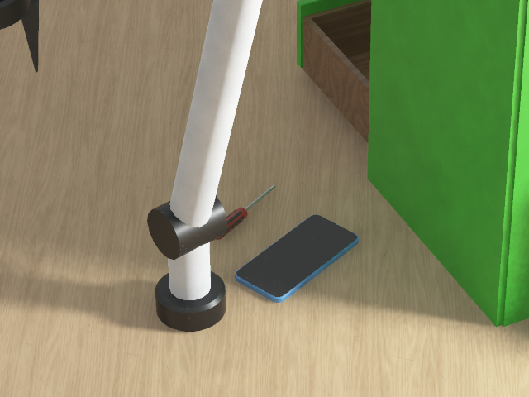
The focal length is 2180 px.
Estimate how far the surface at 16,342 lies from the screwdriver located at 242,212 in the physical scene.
1.1ft.
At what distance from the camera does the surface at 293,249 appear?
8.2ft.
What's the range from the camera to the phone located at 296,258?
8.2ft.
